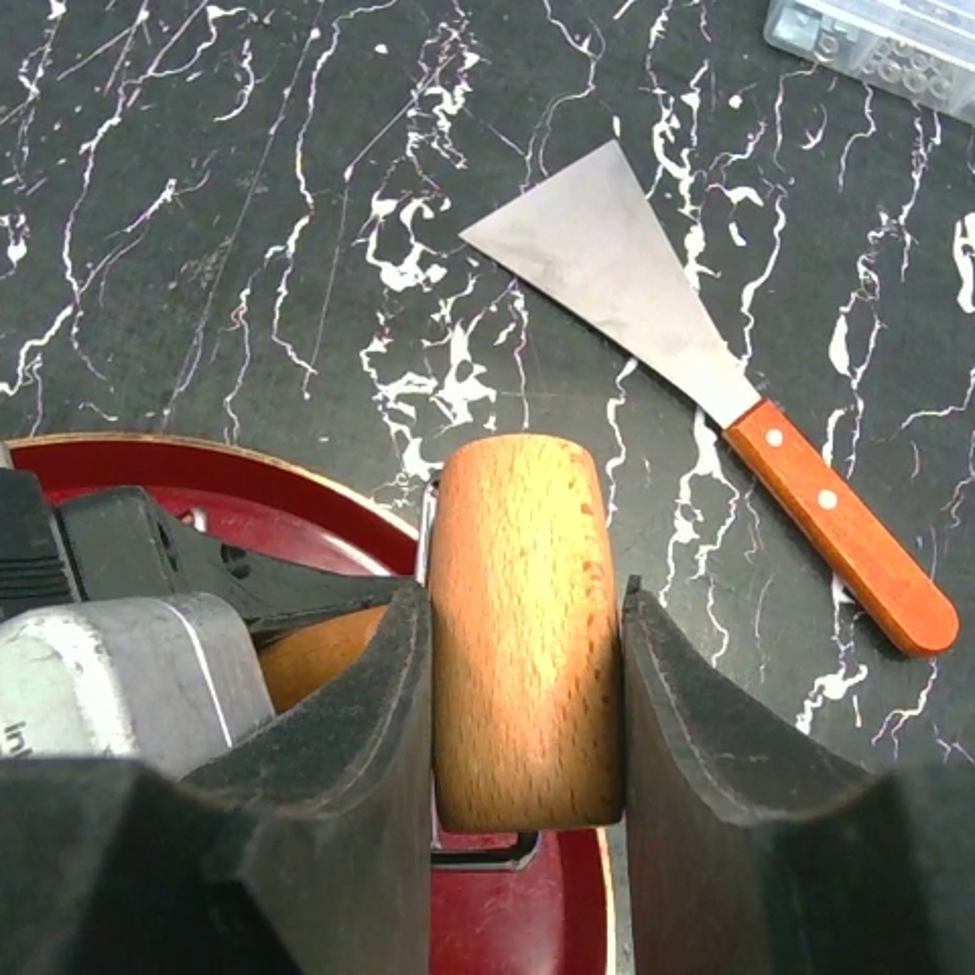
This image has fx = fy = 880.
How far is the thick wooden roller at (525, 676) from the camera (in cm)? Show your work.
True size ≈ 5.9 cm
Endpoints: (517, 435), (531, 829)
Apparent size = √((531 − 517)² + (829 − 435)²) = 394 px
Depth = focal length × true size ÷ apparent size = 880 × 5.9 ÷ 394 = 13.2 cm
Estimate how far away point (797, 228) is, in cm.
38.1
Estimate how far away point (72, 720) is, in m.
0.075
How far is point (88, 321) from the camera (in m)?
0.309
